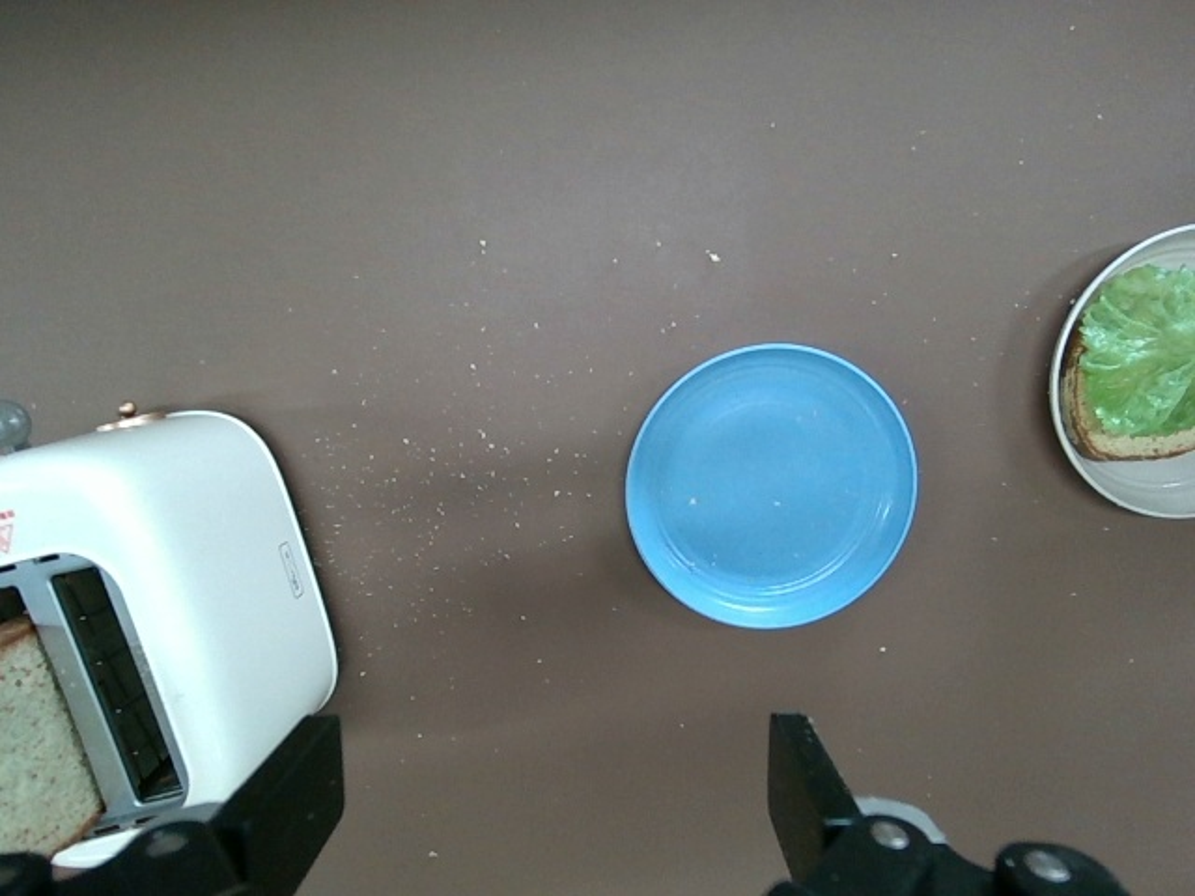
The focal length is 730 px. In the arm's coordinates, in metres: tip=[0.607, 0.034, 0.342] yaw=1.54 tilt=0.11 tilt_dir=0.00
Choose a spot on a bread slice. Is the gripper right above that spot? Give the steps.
Bread slice: pixel (38, 738)
Where the gripper would land: (587, 448)
Offset right in the image ~ -0.267 m
Offset up in the image ~ -0.105 m
Image right, in the arm's axes = (cos(yaw), sin(yaw)) = (cos(1.54), sin(1.54)) = (0.031, 1.000)
Image up, in the arm's axes = (-sin(yaw), cos(yaw)) = (-1.000, 0.031)
Move = offset right * image right + offset up * image up = -0.267 * (0.031, 1.000) + (-0.105) * (-1.000, 0.031) = (0.097, -0.270) m
New position = tip + move = (0.607, 0.034) + (0.097, -0.270) = (0.704, -0.236) m
Distance to move = sqrt(0.097**2 + (-0.270)**2) = 0.287 m
Lined up (within 0.02 m)? 0.287 >= 0.02, so no
